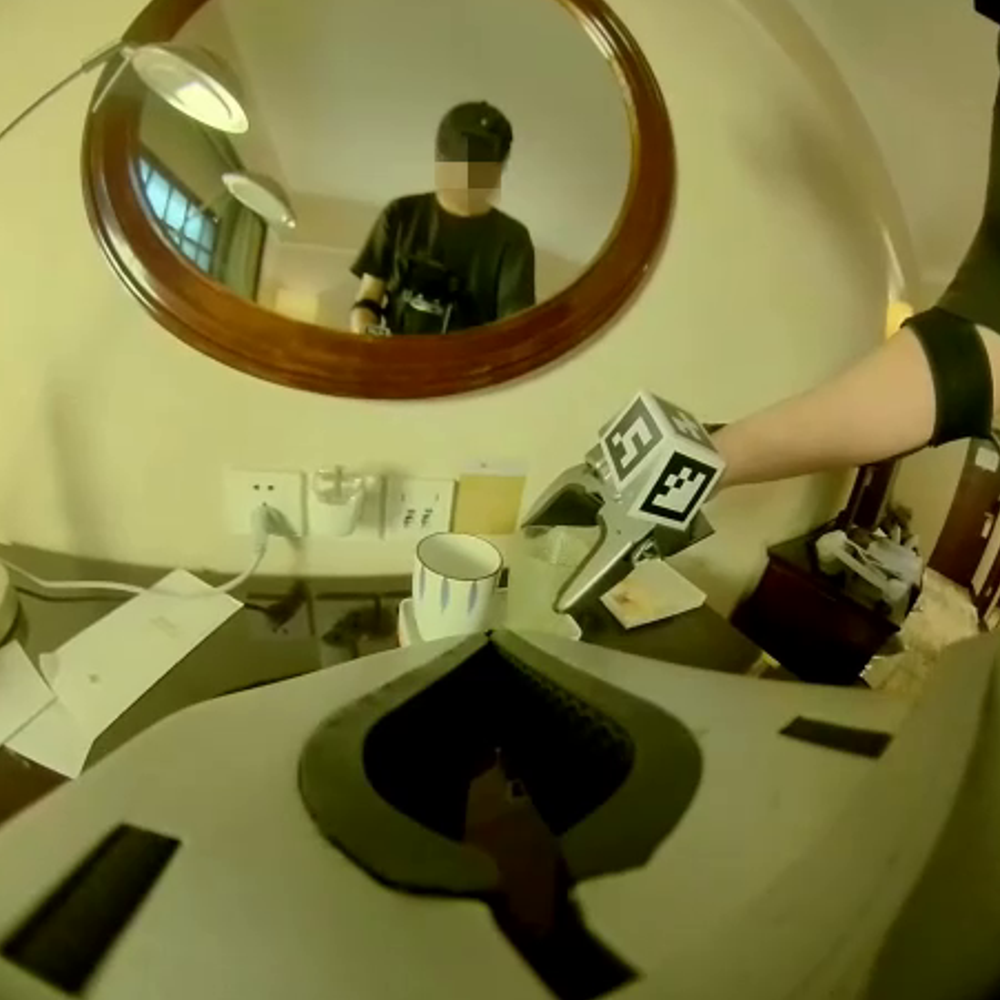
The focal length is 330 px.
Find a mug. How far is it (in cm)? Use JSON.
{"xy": [453, 582], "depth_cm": 26.1}
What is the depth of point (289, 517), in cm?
37.6
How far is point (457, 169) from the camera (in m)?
0.319
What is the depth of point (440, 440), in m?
0.421
